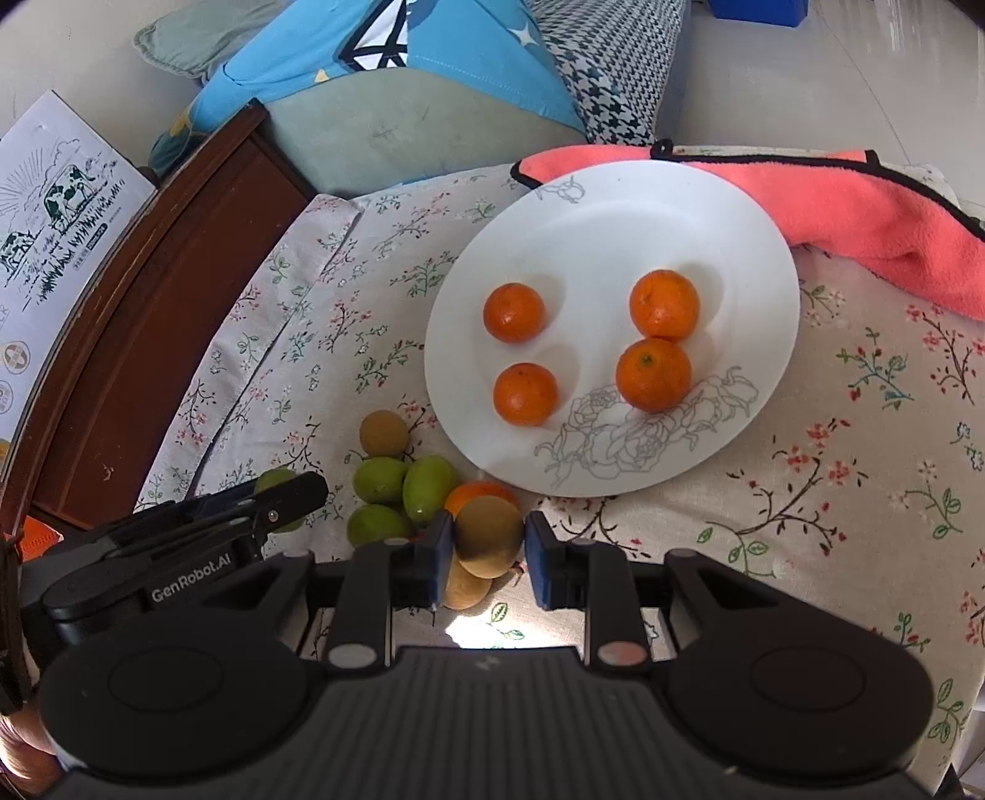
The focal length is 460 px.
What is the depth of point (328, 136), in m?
0.402
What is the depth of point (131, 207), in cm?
33.2
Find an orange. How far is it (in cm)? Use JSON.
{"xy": [654, 373], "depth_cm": 17.5}
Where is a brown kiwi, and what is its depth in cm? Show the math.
Position in the image: (488, 535)
Edges: (488, 495), (488, 580)
Span in the image = 580 - 495 = 85 px
Physical span: about 2.7 cm
Depth = focal length * physical span / span in the image = 460 * 2.7 / 85 = 14.6 cm
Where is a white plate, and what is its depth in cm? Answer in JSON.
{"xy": [738, 258], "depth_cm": 19.2}
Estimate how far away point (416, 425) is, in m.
0.261
